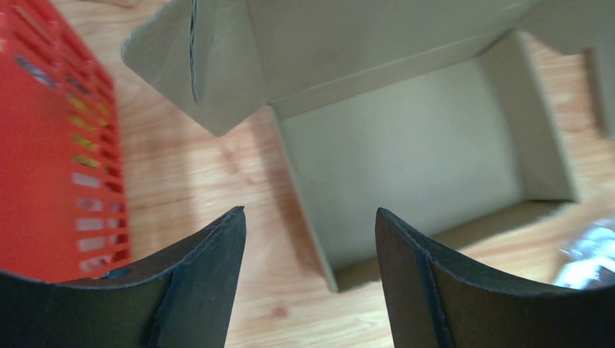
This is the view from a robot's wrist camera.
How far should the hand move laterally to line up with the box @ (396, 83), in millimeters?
99mm right.
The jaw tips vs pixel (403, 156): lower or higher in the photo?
Lower.
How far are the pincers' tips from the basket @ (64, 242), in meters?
Approx. 0.161m.
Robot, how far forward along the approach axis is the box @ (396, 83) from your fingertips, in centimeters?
Approx. 23.8cm.
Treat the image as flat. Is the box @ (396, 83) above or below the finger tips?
Above.
